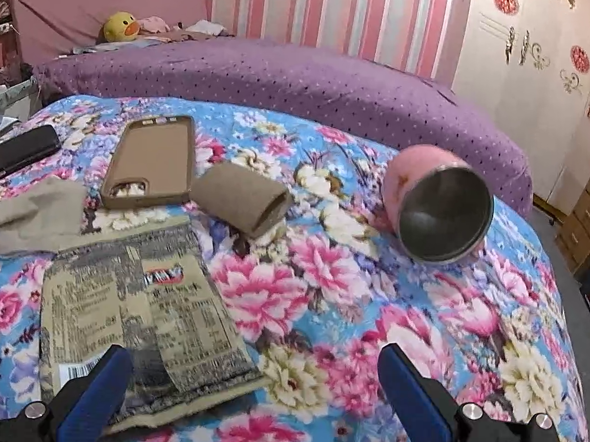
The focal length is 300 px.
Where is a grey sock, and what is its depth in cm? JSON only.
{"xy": [32, 219], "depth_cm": 17.0}
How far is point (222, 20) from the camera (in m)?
2.193
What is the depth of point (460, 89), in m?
1.439
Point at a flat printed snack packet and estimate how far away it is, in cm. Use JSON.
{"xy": [139, 314], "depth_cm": 13.4}
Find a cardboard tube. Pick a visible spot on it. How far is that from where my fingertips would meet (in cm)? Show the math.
Where the fingertips would meet: pixel (253, 346), depth ≈ 12.9 cm
Cardboard tube: pixel (242, 197), depth ≈ 18.4 cm
Forward = object depth - fingertip depth = 18.4 - 12.9 = 5.5 cm
Right of the fingertips ≈ -0.6 cm
Down from the fingertips ≈ -7.7 cm
Total distance = √(forward² + right² + down²) = √(5.5² + (-0.6)² + (-7.7)²) = 9.5 cm
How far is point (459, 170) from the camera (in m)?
0.154
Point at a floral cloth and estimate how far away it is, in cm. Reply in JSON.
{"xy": [301, 441], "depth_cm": 10.7}
